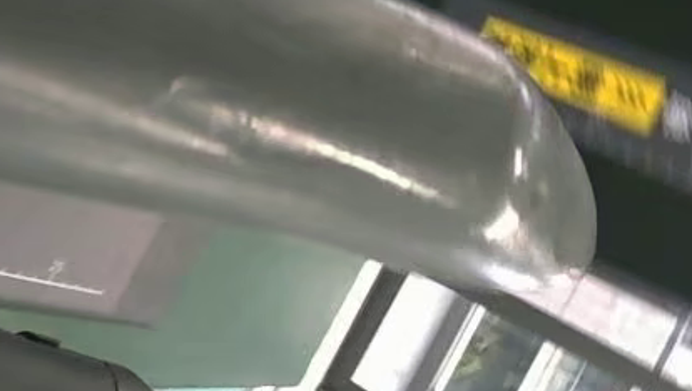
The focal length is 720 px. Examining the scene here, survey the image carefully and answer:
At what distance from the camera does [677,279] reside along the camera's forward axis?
0.30m

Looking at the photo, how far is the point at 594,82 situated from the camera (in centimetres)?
34.0

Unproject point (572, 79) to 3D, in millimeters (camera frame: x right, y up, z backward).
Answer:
(109, 56, -344)

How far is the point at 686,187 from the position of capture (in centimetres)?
31.3

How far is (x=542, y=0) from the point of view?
360 millimetres

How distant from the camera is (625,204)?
0.32 m

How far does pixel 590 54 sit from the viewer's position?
0.34 meters

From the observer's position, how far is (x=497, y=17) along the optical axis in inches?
14.41

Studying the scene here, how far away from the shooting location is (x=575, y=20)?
35.1 centimetres

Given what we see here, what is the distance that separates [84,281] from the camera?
0.38 metres
